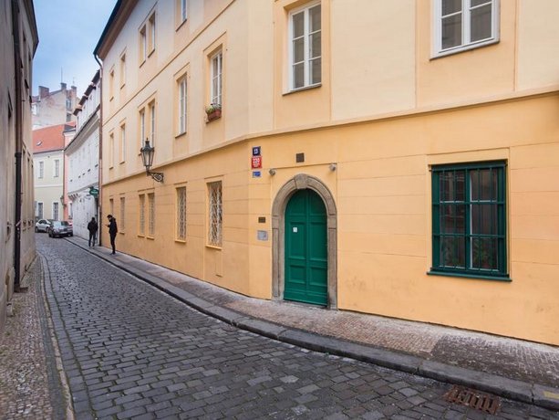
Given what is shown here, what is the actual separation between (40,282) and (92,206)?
15.6 metres

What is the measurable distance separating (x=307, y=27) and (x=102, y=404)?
733cm

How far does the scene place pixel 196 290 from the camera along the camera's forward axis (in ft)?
31.8

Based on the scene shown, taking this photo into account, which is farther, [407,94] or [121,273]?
[121,273]

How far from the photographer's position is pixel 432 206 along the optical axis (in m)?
6.57

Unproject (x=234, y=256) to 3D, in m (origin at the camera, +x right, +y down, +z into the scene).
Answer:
(-1.00, 1.03, 9.26)

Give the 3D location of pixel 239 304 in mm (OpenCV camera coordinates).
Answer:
(-794, 1867, 8164)

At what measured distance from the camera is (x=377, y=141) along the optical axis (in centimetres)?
706

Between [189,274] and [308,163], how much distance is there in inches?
219

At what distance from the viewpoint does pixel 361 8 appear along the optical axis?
7.21 meters

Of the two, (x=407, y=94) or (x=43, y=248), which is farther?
(x=43, y=248)

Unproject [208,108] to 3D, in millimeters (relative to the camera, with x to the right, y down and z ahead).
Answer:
(-1790, -2558, 10383)

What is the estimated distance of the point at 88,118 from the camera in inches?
1053

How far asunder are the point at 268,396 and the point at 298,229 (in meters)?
4.30

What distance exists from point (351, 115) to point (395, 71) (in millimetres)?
1017

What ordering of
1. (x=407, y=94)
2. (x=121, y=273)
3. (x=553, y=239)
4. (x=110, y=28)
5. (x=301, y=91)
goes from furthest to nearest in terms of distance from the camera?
1. (x=110, y=28)
2. (x=121, y=273)
3. (x=301, y=91)
4. (x=407, y=94)
5. (x=553, y=239)

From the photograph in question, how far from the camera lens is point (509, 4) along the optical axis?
584 centimetres

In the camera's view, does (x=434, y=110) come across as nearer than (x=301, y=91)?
Yes

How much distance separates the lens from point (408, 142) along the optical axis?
6.71 metres

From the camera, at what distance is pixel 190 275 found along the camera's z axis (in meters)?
11.6

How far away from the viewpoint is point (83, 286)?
10883mm

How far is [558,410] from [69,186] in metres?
37.2

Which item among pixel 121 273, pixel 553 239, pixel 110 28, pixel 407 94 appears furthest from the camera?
pixel 110 28
